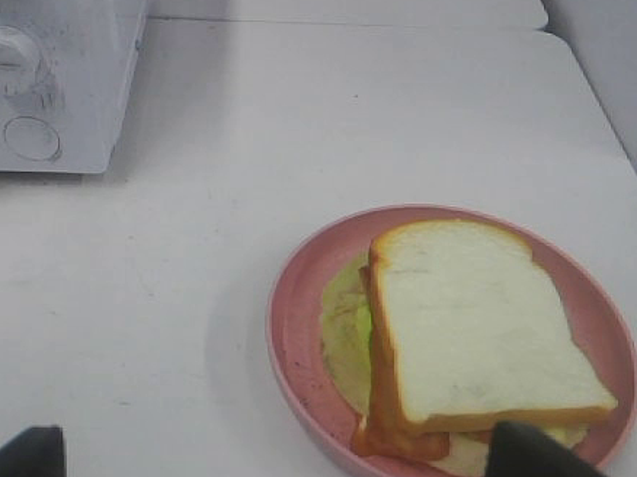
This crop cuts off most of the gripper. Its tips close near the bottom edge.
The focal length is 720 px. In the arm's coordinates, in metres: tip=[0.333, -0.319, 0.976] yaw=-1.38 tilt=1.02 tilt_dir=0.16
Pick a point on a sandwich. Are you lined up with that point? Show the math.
Sandwich: at (473, 346)
Spot straight below the gripper: below the image
Gap right in the image ≈ 0.118 m
Gap up in the image ≈ 0.156 m
Image right, in the arm's axes = (cos(yaw), sin(yaw)) = (cos(-1.38), sin(-1.38)) = (0.190, -0.982)
Image up, in the arm's axes = (-sin(yaw), cos(yaw)) = (0.982, 0.190)
Move = gap right × image right + gap up × image up = 0.118 × (0.190, -0.982) + 0.156 × (0.982, 0.190) = (0.176, -0.086) m
Goal = tip + move = (0.333, -0.319) + (0.176, -0.086) = (0.509, -0.405) m
Length of the move = √(0.176² + (-0.086)²) = 0.196 m
Lined up (within 0.02 m)? 0.196 ≥ 0.02, so no
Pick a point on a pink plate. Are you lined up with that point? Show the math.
Pink plate: at (300, 349)
Spot straight below the gripper: below the image
Gap right in the image ≈ 0.033 m
Gap up in the image ≈ 0.180 m
Image right, in the arm's axes = (cos(yaw), sin(yaw)) = (cos(-1.38), sin(-1.38)) = (0.190, -0.982)
Image up, in the arm's axes = (-sin(yaw), cos(yaw)) = (0.982, 0.190)
Move = gap right × image right + gap up × image up = 0.033 × (0.190, -0.982) + 0.180 × (0.982, 0.190) = (0.183, 0.002) m
Goal = tip + move = (0.333, -0.319) + (0.183, 0.002) = (0.516, -0.317) m
Length of the move = √(0.183² + 0.002²) = 0.183 m
Lined up (within 0.02 m)? 0.183 ≥ 0.02, so no
